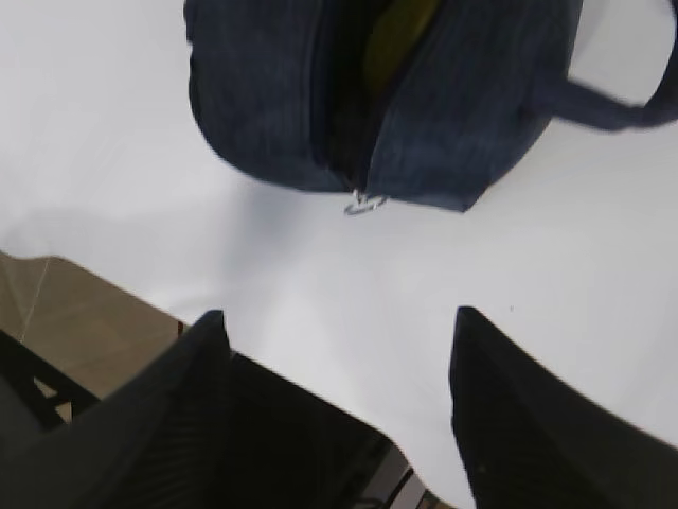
<question>How far into the scene is the spot at pixel <21, 392>, counting from the camera? No need to be exact. Write numbers in words.</question>
<answer>forty-nine centimetres</answer>
<question>The spot at pixel <564, 392> — depth? No need to be exact. Write numbers in words.</question>
<answer>eight centimetres</answer>
<question>Kindly provide the distance between the spot at pixel <13, 22> and the spot at pixel <239, 115>. No need to be exact. Write numbers in words.</question>
<answer>thirty-nine centimetres</answer>
<question>What depth does the camera see the spot at pixel <239, 115> at? No need to be exact. Write numbers in words.</question>
<answer>twenty centimetres</answer>
<question>Checking: how far is the spot at pixel <521, 267> from the spot at pixel <558, 126>? No need to be exact. Write numbers in words.</question>
<answer>ten centimetres</answer>
<question>what depth is the spot at pixel <645, 378> at
No need to be exact. Write numbers in words.</question>
<answer>thirty-four centimetres</answer>
<question>From the spot at pixel <564, 392>, how far is the spot at pixel <645, 378>? No need to be exact. Write numbers in words.</question>
<answer>thirty-one centimetres</answer>
